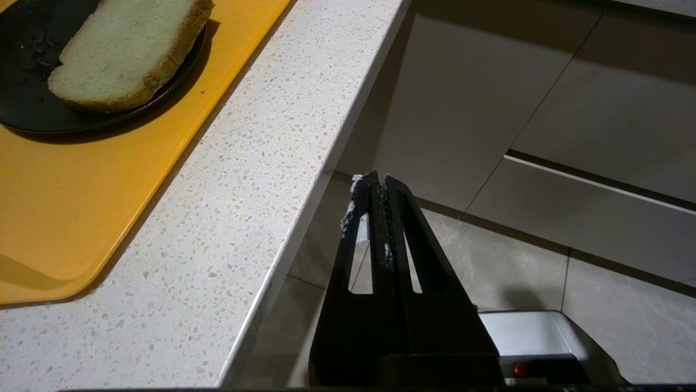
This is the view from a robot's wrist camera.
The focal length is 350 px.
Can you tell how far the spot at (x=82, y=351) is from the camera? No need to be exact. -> 23 cm
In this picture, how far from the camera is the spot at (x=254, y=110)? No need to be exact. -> 31 cm
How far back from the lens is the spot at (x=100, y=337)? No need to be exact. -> 23 cm
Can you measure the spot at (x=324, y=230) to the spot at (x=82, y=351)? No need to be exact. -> 94 cm
